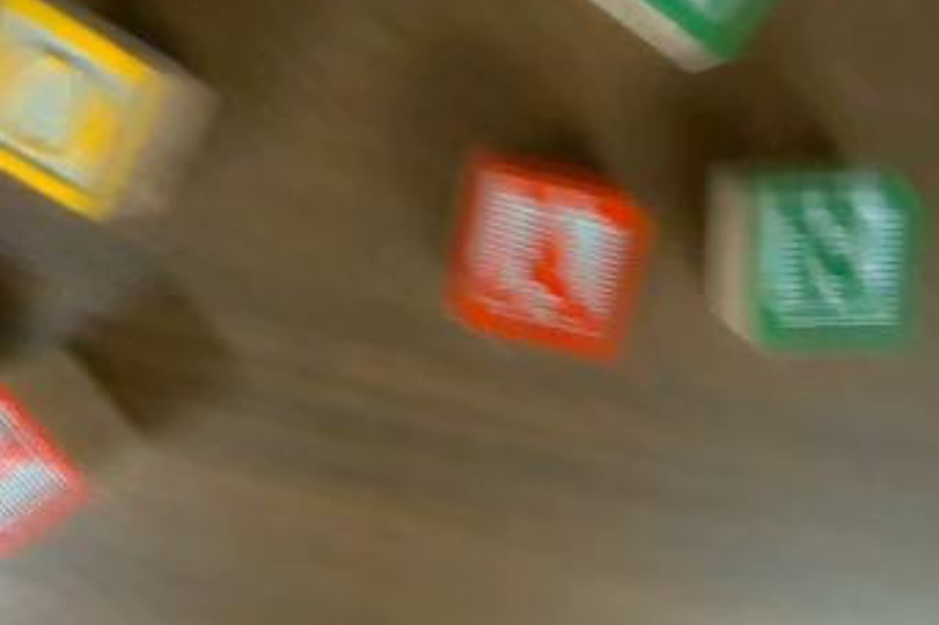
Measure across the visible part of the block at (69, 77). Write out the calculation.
Physical span ≈ 3.1 cm
Edges: (20, 176), (97, 21)
Span in the image = √((97 − 20)² + (176 − 21)²) = 173 px
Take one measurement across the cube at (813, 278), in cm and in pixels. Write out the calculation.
Physical span ≈ 3.3 cm
Edges: (813, 172), (813, 351)
Span in the image = 351 − 172 = 179 px
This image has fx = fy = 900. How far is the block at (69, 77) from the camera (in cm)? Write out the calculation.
Depth = focal length × physical span ÷ span in the image = 900 × 3.1 ÷ 173 = 16.1 cm
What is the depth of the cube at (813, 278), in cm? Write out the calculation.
Depth = focal length × physical span ÷ span in the image = 900 × 3.3 ÷ 179 = 16.6 cm
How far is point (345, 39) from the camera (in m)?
0.183
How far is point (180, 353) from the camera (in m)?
0.203
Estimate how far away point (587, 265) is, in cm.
16.7
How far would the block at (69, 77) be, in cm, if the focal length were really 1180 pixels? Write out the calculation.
Depth = focal length × physical span ÷ span in the image = 1180 × 3.1 ÷ 173 = 21.1 cm
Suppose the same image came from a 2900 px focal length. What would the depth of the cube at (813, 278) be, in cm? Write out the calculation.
Depth = focal length × physical span ÷ span in the image = 2900 × 3.3 ÷ 179 = 53.5 cm
